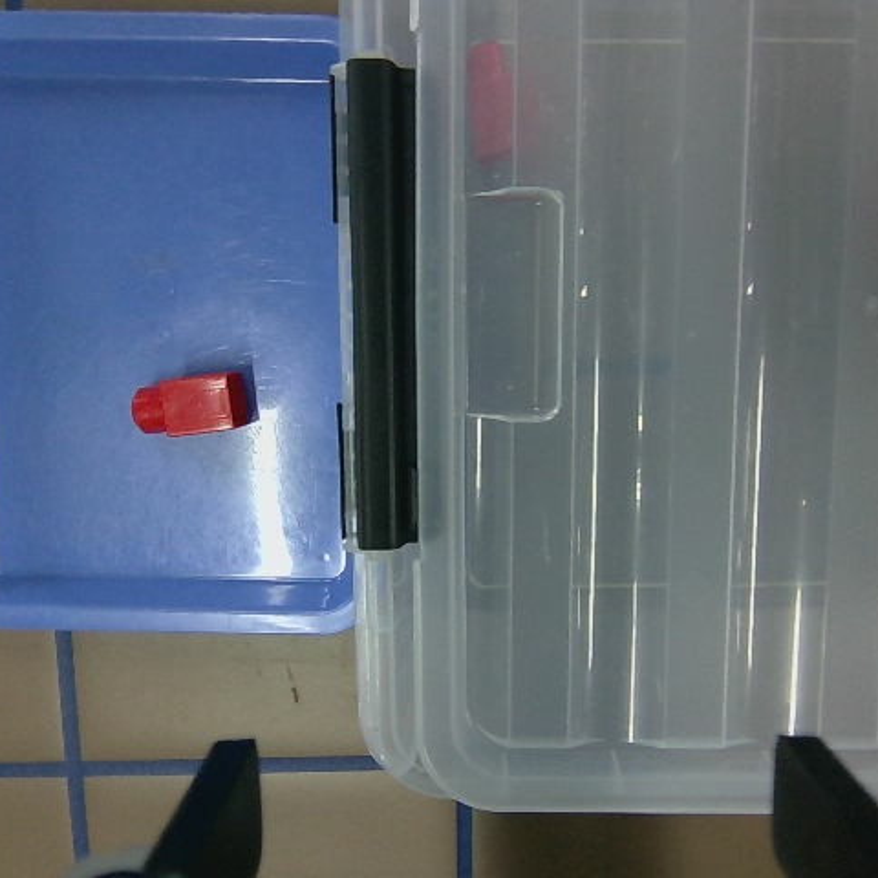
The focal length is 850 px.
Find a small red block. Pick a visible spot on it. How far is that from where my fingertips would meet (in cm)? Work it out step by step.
Where the fingertips would meet: at (521, 746), depth ≈ 16.0 cm
Small red block: at (202, 403), depth ≈ 45.9 cm
Forward = object depth − fingertip depth = 45.9 − 16.0 = 29.9 cm
Right of the fingertips ≈ -15.2 cm
Down from the fingertips ≈ -7.7 cm
Distance = √(forward² + right² + down²) = √(29.9² + (-15.2)² + (-7.7)²) = 34.4 cm
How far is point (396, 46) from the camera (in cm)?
30.8
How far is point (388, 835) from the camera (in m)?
0.520
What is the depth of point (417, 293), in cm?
31.5
